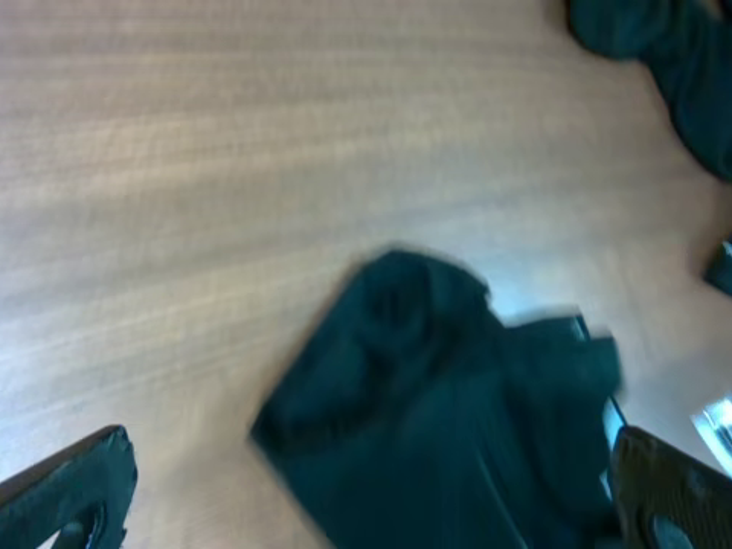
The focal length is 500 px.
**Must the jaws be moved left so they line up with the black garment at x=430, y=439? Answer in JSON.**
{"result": false}

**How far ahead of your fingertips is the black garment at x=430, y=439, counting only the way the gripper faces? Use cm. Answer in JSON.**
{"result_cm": 14.0}

